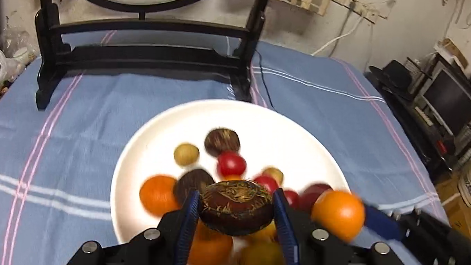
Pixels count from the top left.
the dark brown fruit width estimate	38 mm
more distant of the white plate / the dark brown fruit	the white plate
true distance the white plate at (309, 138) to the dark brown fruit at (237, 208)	202 mm
